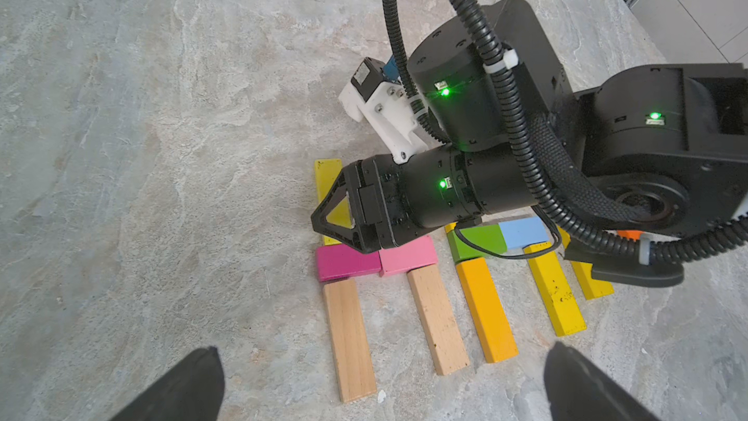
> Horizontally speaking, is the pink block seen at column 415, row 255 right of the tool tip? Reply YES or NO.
YES
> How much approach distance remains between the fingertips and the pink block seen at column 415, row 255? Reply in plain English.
Roughly 21.1 cm.
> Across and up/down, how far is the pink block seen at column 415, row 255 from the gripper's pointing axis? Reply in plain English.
Go 3.0 cm to the right and 15.0 cm down.
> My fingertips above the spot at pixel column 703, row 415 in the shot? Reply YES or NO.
YES.
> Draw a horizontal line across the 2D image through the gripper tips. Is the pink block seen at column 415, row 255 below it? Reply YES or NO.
NO.
